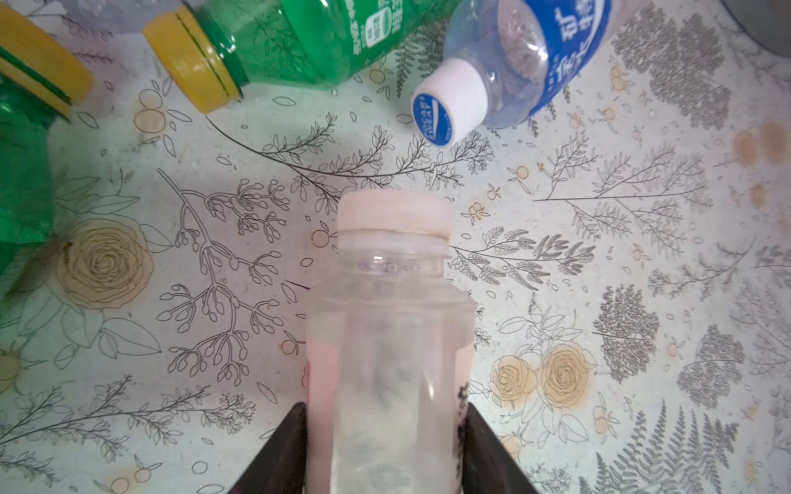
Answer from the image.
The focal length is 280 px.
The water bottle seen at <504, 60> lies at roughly 4.9 inches from the camera.
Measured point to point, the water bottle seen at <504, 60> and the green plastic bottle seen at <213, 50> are 4.7 inches apart.
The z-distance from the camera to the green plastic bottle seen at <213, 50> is 4.0 inches.
